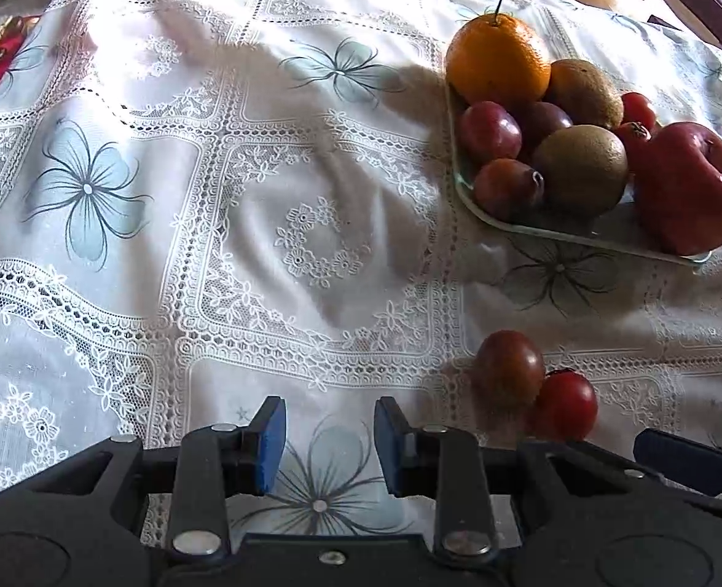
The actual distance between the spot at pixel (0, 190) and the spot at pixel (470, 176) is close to 25.2cm.
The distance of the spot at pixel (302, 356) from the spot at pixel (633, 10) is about 220.8cm.
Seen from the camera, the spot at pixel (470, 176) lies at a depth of 23.8cm.
